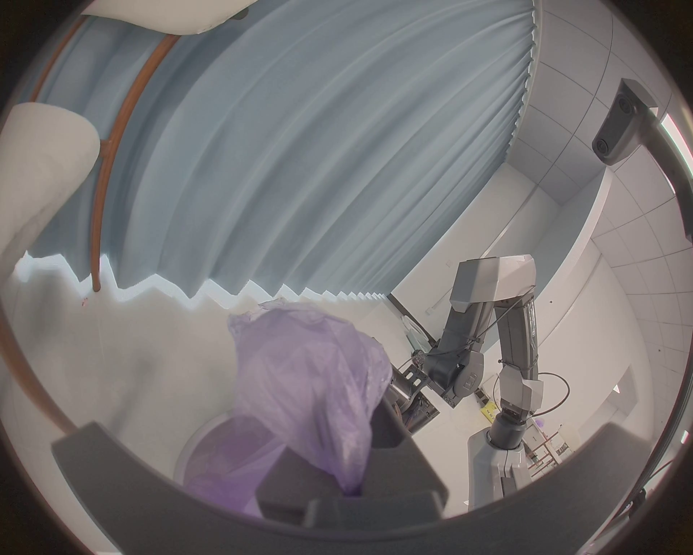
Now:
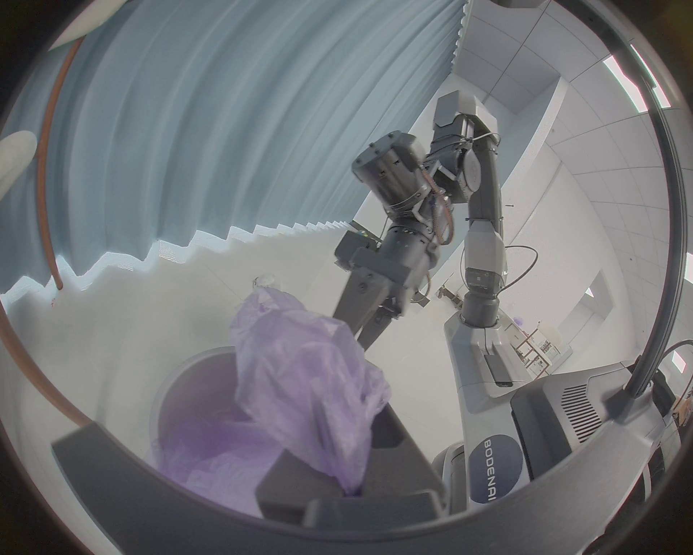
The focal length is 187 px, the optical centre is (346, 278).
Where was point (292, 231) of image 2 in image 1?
[335, 299]
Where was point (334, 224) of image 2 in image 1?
[373, 296]
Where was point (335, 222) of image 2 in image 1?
[375, 293]
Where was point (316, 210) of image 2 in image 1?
[361, 282]
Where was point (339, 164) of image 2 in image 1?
[393, 245]
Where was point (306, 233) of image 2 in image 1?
[346, 301]
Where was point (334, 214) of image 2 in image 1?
[376, 286]
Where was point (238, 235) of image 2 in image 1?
[285, 294]
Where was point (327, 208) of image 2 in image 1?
[371, 281]
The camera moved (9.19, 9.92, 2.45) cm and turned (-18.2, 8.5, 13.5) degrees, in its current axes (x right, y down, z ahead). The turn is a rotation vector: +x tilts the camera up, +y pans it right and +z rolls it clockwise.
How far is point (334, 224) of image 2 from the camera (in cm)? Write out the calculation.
Same point in image 1: (373, 296)
Lens distortion: small
Without the rotation = (373, 296) rotated by (18.2, -8.5, -13.5) degrees = (342, 233)
Disparity in y = 233 - 224 = 9 px, too small to triangulate
Estimated depth ≈ 205.9 cm
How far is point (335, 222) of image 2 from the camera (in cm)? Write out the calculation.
Same point in image 1: (375, 293)
Lens distortion: small
Without the rotation = (375, 293) rotated by (18.2, -8.5, -13.5) degrees = (343, 229)
Disparity in x = 343 - 335 = 8 px, too small to triangulate
Estimated depth ≈ 204.0 cm
